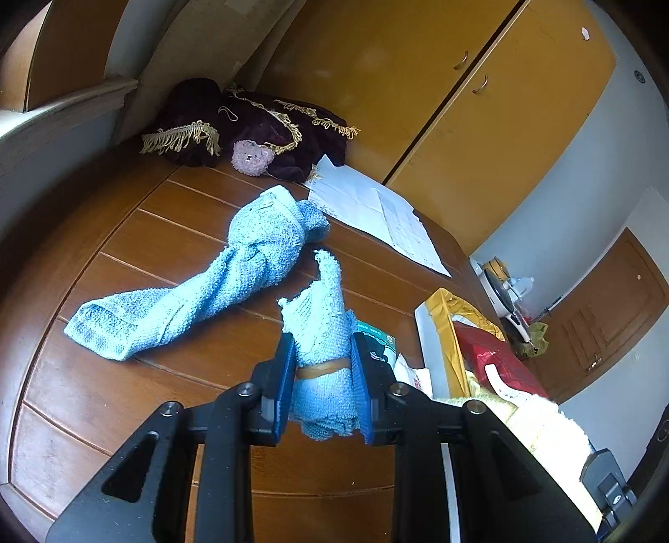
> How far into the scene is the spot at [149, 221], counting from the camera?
about 189 mm
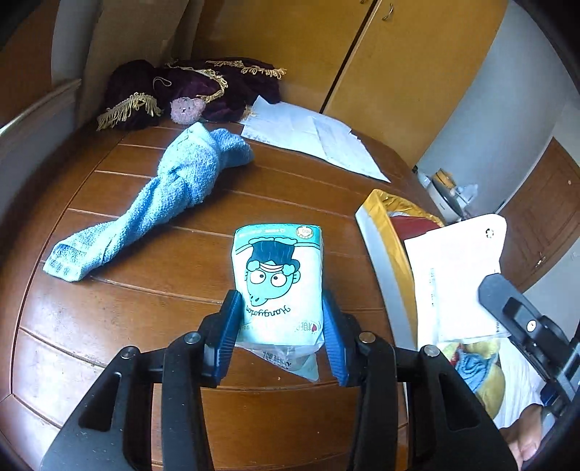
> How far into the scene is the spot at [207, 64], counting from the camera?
about 363 mm
